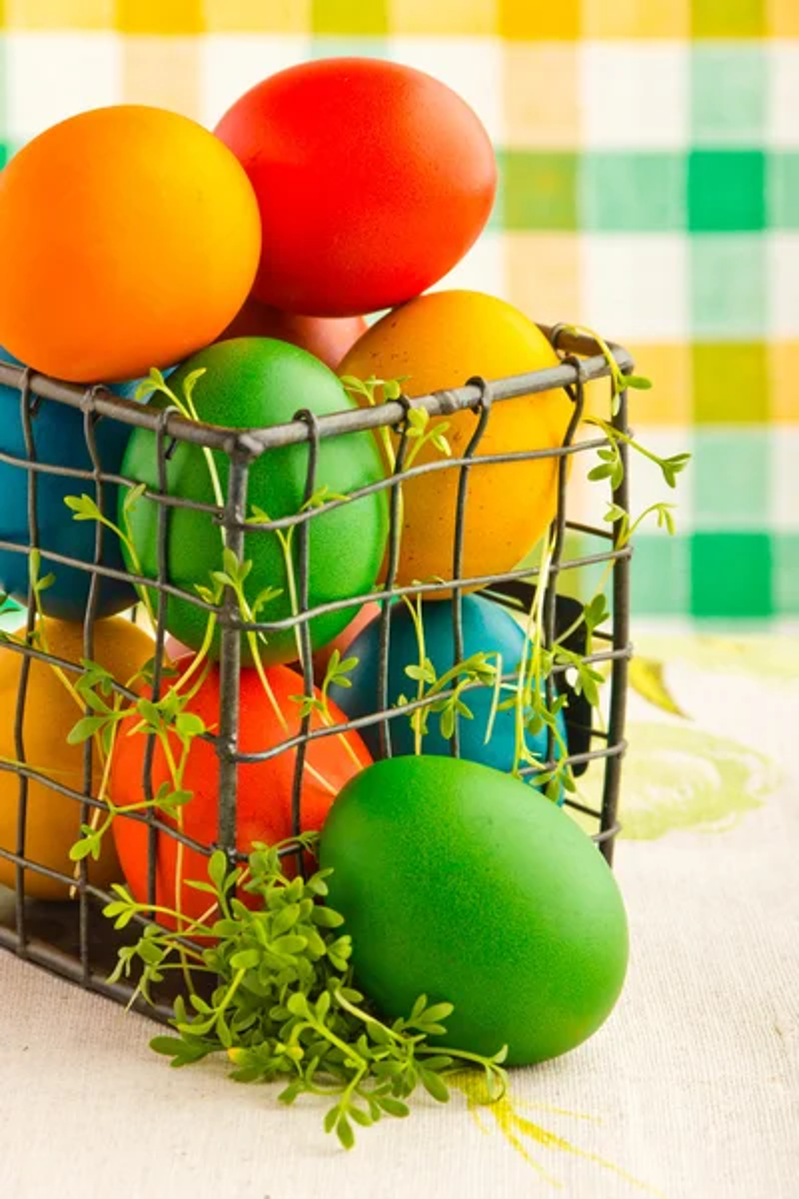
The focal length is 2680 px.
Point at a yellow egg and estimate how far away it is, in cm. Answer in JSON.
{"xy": [512, 424], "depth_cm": 46.6}
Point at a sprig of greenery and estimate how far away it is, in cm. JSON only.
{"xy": [294, 998], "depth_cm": 42.1}
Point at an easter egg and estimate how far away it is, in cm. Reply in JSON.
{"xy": [270, 490], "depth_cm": 42.8}
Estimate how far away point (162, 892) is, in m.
0.451
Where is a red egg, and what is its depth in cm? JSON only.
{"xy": [360, 182], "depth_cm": 46.7}
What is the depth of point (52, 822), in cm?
48.3
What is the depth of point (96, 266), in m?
0.437
